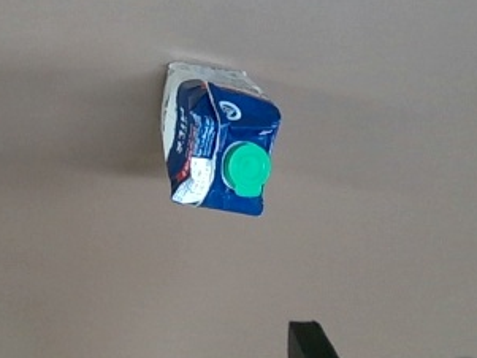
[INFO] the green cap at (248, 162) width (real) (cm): 3.4
